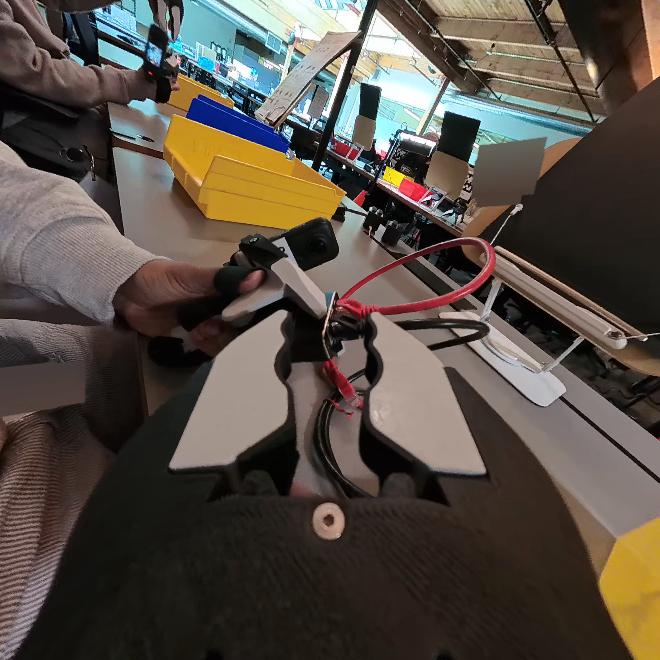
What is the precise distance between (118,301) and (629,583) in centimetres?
42.5

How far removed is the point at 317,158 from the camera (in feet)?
5.33

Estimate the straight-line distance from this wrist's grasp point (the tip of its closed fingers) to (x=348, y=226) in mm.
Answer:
709

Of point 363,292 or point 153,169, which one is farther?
point 153,169

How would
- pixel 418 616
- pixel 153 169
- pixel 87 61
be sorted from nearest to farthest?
pixel 418 616, pixel 153 169, pixel 87 61

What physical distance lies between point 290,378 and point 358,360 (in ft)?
0.32

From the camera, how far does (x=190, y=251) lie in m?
0.37

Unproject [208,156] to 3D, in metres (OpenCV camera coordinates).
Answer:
(-0.246, -0.351, 0.561)

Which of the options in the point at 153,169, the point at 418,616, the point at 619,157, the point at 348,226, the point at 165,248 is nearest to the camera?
the point at 418,616

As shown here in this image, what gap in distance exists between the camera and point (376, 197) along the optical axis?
2.47 meters

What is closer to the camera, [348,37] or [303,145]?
[348,37]

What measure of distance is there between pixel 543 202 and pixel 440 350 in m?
0.28

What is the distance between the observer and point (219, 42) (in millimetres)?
4656

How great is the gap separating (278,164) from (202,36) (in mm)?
6175

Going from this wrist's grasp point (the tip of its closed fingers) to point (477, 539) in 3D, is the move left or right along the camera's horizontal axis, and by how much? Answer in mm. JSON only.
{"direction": "right", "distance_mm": 26}

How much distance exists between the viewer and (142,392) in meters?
0.21

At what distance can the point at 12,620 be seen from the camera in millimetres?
146

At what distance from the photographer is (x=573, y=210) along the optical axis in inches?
15.87

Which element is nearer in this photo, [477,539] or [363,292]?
[477,539]

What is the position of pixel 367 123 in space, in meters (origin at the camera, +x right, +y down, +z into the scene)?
(0.339, -1.874, 2.514)

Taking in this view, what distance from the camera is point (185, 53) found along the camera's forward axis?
4458 millimetres

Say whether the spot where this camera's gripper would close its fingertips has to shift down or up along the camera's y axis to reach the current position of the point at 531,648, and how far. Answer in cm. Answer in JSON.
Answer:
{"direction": "down", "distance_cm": 5.1}

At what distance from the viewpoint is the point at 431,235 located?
2131mm

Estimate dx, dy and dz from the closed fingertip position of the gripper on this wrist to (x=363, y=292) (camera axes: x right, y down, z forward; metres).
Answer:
(0.060, -0.059, 0.346)

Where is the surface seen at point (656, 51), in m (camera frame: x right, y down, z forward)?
(3.581, -3.064, 3.041)

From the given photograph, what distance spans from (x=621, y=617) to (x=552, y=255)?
394 mm

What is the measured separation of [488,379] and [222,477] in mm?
455
